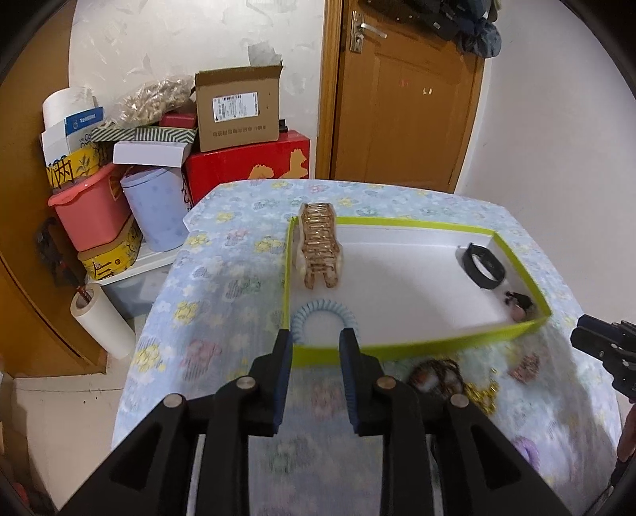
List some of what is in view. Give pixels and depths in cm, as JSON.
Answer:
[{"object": "wooden door", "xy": [406, 99], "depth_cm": 79.5}]

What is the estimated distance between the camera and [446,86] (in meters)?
0.779

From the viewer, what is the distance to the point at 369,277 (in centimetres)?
23.8

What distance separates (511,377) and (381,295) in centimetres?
15.6

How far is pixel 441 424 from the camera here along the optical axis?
0.197ft

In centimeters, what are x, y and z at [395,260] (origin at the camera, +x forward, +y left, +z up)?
(25.7, -8.8, 1.3)

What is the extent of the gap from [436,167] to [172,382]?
1.398 metres

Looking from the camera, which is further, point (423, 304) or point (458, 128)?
point (458, 128)

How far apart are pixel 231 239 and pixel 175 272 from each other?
0.252 ft

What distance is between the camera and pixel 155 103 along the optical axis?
0.399m

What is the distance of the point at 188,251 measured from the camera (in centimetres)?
25.6

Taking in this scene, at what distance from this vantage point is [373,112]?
0.805 m

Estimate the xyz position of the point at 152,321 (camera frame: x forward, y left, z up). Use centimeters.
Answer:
(18.4, 14.8, -4.5)

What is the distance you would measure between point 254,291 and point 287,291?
0.051m

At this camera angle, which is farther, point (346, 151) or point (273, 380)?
point (346, 151)

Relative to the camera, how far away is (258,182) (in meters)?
0.388

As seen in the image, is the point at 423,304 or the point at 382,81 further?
the point at 382,81

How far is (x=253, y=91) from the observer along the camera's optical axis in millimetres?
536
